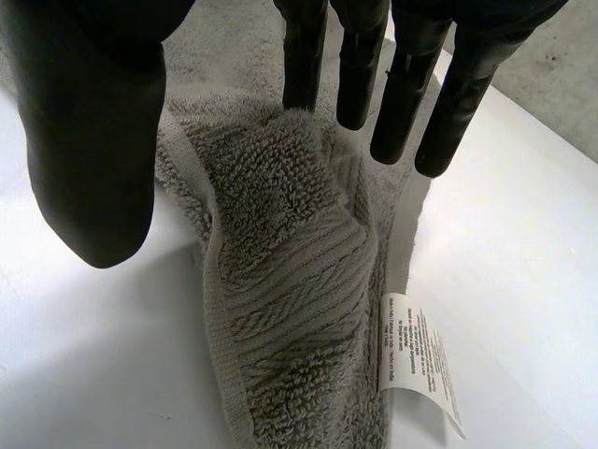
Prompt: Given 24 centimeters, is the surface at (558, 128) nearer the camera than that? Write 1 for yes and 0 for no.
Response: 0

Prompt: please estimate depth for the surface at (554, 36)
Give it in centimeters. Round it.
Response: Somewhere near 55 centimeters.

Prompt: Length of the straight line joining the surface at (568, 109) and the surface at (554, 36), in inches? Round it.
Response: Around 4 inches.

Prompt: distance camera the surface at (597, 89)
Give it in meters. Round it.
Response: Approximately 0.54 meters.

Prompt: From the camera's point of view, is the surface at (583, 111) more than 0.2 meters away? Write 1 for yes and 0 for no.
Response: 1

